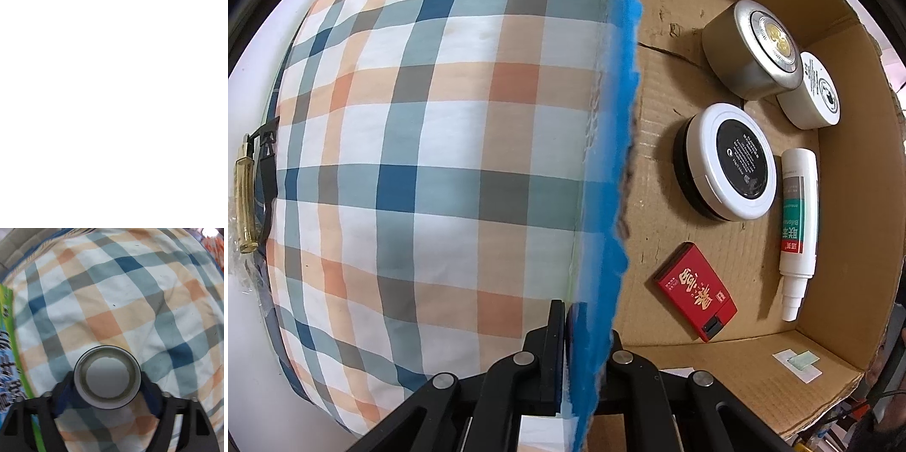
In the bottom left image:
<question>From the camera, how far is the surface at column 99, row 358? No need to be exact.</question>
<answer>about 0.10 m</answer>
<question>How long would a straight line from the surface at column 162, row 359 to the surface at column 101, row 305 be? No need to be exact.</question>
<answer>about 0.10 m</answer>
<question>Tell me the distance from the viewpoint to the surface at column 101, row 305. No need to be exact.</question>
<answer>about 0.12 m</answer>
<question>Estimate how far from the lens the surface at column 128, row 426 is. No need to be exact.</question>
<answer>about 0.11 m</answer>
<question>Could you check if the surface at column 62, row 290 is closer to the camera than 0.062 m? Answer yes or no.</question>
<answer>no</answer>
